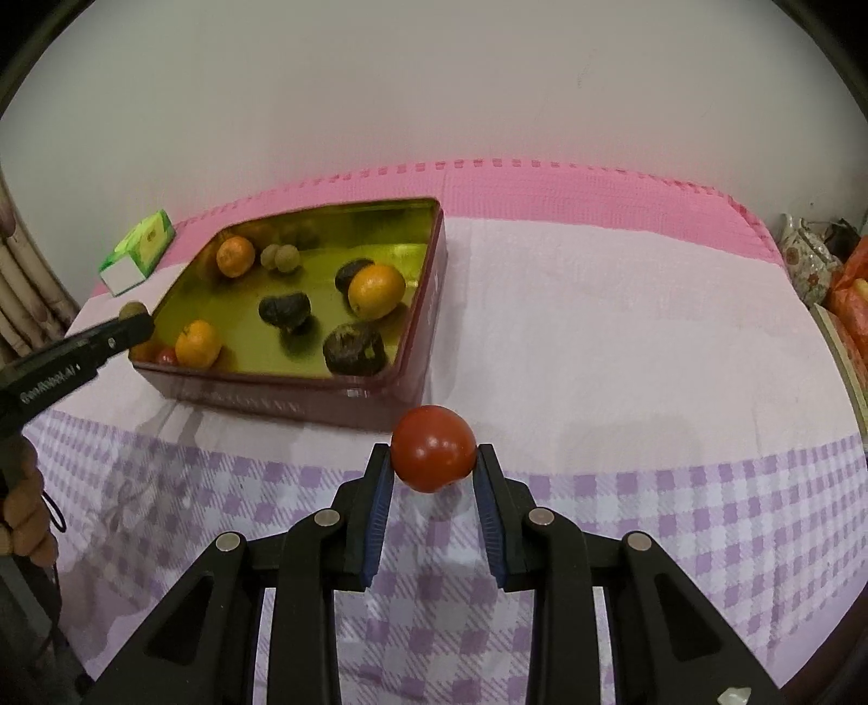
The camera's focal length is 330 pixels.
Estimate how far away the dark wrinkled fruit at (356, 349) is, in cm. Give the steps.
Physical size: about 3.8 cm
Opposite edges: (323, 349), (384, 349)
Size in pixels = 384 - 323 = 61 px
Distance from the camera = focal length * physical size / size in pixels = 330 * 3.8 / 61 = 20.6 cm
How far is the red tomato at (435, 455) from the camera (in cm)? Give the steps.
Physical size: about 2.9 cm
Opposite edges: (412, 409), (449, 483)
Size in pixels = sqrt((449 - 412)^2 + (483 - 409)^2) = 83 px
Distance from the camera = focal length * physical size / size in pixels = 330 * 2.9 / 83 = 11.5 cm
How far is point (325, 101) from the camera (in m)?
0.324
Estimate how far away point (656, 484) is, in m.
0.147
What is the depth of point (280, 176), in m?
0.414
